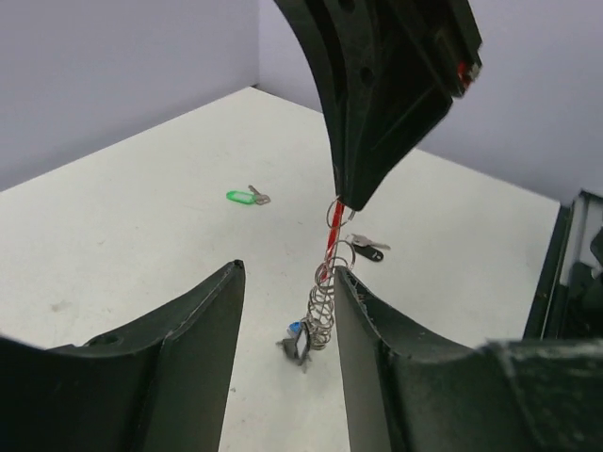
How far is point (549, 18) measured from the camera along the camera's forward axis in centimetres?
54.8

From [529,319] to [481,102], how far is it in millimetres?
406

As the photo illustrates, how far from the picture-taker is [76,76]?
0.577 m

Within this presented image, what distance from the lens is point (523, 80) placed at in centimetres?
60.9

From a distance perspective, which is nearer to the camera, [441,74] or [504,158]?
[441,74]

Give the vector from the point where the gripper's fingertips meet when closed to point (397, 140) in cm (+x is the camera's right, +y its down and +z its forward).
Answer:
(6.0, -6.7, 5.9)

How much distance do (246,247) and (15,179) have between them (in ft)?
1.284

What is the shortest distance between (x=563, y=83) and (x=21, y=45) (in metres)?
0.803

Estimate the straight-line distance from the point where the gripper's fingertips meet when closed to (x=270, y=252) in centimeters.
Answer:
34.9

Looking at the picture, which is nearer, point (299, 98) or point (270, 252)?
point (270, 252)

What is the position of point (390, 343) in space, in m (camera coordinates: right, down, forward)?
(0.018, 0.023, 0.074)

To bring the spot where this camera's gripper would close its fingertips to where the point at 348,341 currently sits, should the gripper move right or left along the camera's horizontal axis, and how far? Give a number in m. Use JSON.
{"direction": "right", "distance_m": 0.018}

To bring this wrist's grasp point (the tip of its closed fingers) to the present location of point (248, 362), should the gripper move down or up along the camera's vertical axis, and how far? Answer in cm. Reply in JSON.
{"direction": "down", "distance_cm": 11.9}

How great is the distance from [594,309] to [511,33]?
0.437 m

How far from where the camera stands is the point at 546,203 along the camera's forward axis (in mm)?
625

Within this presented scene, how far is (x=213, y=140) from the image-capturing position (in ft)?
2.288

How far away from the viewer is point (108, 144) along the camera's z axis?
67.7cm

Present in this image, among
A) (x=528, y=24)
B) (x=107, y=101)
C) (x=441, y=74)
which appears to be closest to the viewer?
(x=441, y=74)

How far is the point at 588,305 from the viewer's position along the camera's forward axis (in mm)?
432

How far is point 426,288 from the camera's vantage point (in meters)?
0.469

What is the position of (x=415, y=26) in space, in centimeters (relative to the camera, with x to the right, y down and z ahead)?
(5.0, -8.7, 15.7)

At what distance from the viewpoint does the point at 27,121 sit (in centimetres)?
54.8

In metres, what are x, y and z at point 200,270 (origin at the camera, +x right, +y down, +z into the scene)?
(-0.125, 0.051, 0.466)

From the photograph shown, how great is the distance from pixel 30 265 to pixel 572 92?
32.12 inches

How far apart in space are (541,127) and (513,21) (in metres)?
0.180

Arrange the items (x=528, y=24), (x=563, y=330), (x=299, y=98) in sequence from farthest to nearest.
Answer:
(x=299, y=98) > (x=528, y=24) > (x=563, y=330)
